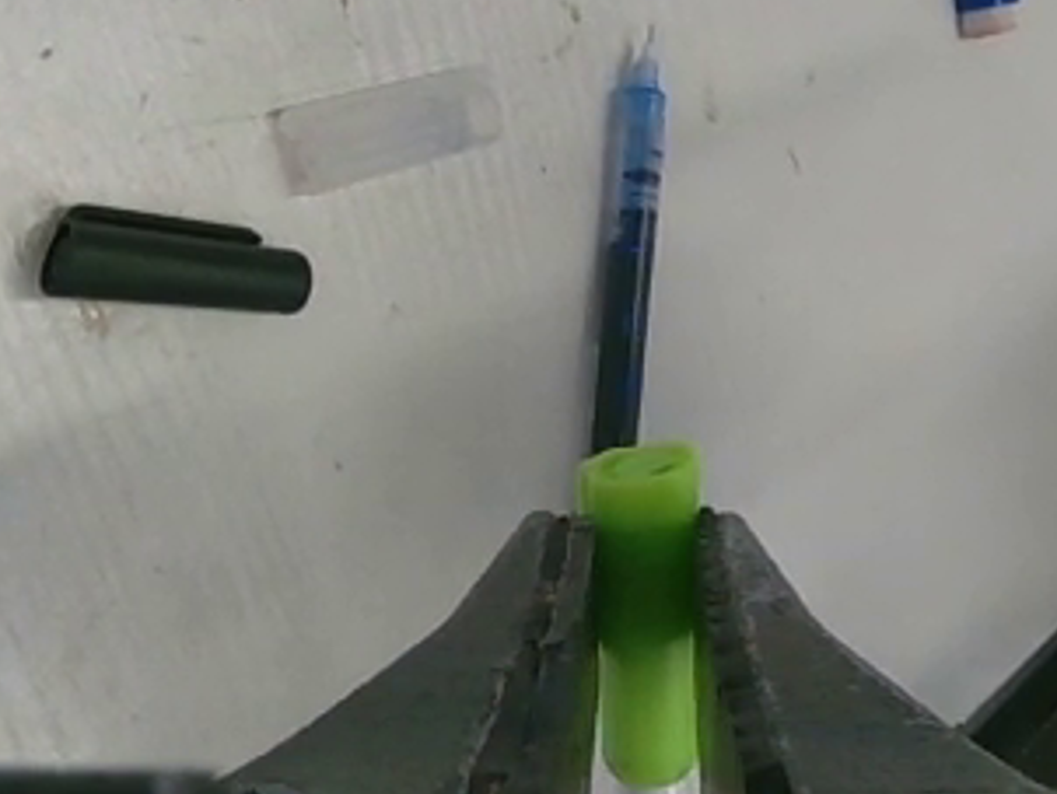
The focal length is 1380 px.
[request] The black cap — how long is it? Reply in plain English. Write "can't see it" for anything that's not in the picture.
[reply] Physically, the black cap is about 1.6 inches in length.
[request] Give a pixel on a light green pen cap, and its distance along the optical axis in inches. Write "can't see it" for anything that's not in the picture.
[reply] (642, 575), 5.5 inches
